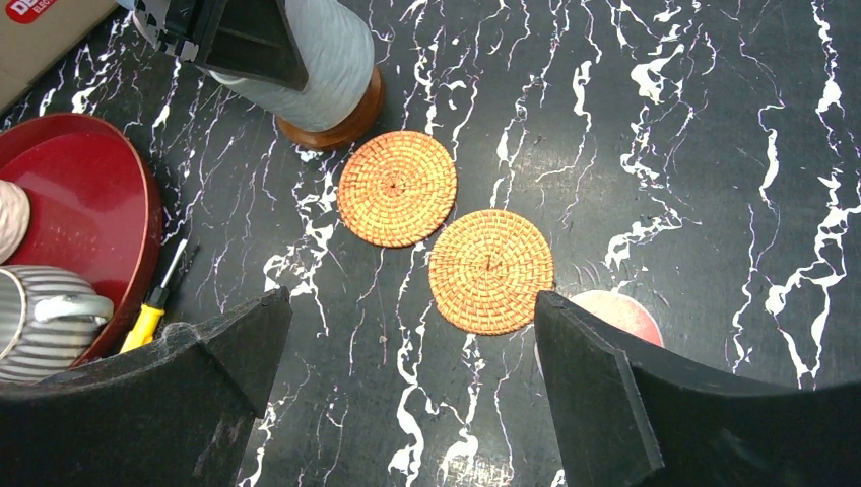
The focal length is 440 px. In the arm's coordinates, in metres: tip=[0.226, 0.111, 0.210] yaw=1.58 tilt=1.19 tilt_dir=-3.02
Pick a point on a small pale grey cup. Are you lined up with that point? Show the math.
Small pale grey cup: pixel (55, 314)
Spot straight below the gripper: (484, 345)
Offset right in the picture ≈ -0.327 m
Offset up in the picture ≈ 0.026 m
Picture right, in the arm's axes = (cos(yaw), sin(yaw)) = (cos(1.58), sin(1.58)) = (-0.009, 1.000)
Picture up, in the arm's axes = (-sin(yaw), cos(yaw)) = (-1.000, -0.009)
Move = offset right × picture right + offset up × picture up = -0.327 × (-0.009, 1.000) + 0.026 × (-1.000, -0.009) = (-0.023, -0.327) m
Goal = tip + move = (0.226, 0.111) + (-0.023, -0.327) = (0.203, -0.216) m
Length of the move = √((-0.023)² + (-0.327)²) = 0.328 m
Lined up (within 0.02 m)? 0.328 ≥ 0.02, so no
